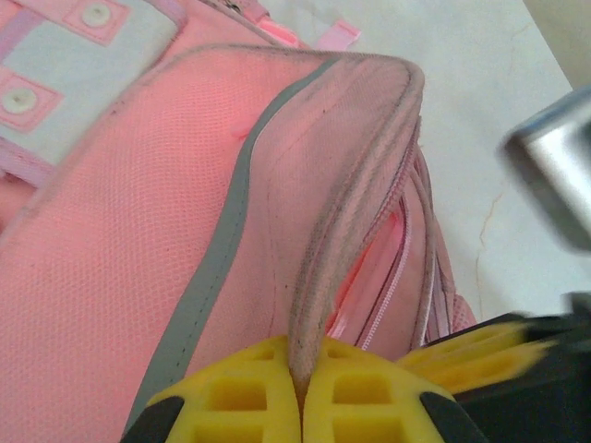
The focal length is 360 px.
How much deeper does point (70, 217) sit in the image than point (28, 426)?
2.7 cm behind.
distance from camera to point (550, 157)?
Maybe 9.3 cm.
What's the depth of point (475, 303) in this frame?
Around 31.5 cm.
